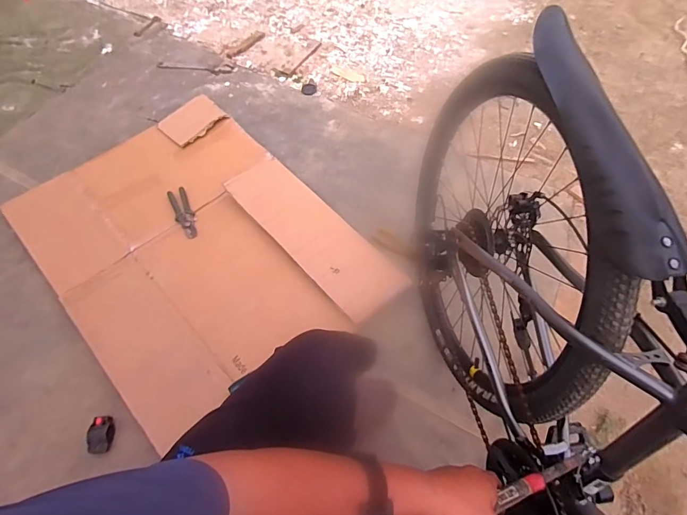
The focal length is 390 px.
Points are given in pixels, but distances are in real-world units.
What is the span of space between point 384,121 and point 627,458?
3.841ft

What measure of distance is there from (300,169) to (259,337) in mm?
557

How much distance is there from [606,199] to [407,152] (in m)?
0.850

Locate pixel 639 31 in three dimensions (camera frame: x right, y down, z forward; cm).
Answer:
(123.5, -94.4, 163.8)

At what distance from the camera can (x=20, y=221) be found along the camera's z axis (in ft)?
3.574

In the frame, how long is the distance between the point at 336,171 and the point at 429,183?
1.182ft

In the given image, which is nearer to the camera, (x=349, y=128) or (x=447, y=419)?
(x=447, y=419)

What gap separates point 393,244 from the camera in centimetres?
107.0

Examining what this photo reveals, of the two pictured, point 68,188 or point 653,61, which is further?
point 653,61

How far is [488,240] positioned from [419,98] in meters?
0.894

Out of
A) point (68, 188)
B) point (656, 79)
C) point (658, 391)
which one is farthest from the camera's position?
point (656, 79)

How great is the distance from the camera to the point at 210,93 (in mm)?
1387

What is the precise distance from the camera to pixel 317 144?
4.303 ft

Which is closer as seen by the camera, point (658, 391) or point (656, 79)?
point (658, 391)

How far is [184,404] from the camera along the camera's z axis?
87.7 centimetres

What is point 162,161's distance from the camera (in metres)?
1.203

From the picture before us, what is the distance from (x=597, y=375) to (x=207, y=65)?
5.090 feet

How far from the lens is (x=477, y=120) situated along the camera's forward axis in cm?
138.3

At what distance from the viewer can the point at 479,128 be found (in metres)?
1.383

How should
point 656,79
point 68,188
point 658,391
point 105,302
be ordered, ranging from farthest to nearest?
point 656,79
point 68,188
point 105,302
point 658,391

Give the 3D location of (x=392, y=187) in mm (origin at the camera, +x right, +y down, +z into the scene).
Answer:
(149, -210, 1179)

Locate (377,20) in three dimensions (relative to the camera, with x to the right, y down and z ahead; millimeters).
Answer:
(144, -997, 1657)

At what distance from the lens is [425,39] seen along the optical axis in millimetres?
1590
